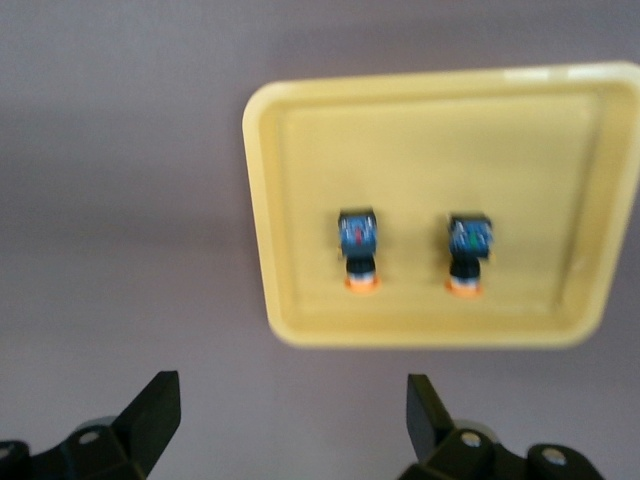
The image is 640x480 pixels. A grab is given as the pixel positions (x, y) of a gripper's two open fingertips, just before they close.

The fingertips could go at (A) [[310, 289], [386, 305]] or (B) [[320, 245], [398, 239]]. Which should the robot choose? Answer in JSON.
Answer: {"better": "B", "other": "misses"}

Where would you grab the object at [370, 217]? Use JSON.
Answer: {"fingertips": [[332, 249], [385, 244]]}

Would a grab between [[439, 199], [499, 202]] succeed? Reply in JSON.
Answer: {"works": false, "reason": "misses"}

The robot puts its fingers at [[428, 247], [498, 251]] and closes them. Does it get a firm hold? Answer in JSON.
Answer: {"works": true}

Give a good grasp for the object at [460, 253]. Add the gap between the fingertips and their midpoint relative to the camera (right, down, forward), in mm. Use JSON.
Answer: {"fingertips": [[435, 251], [492, 251]], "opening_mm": 55, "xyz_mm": [138, 10, 379]}

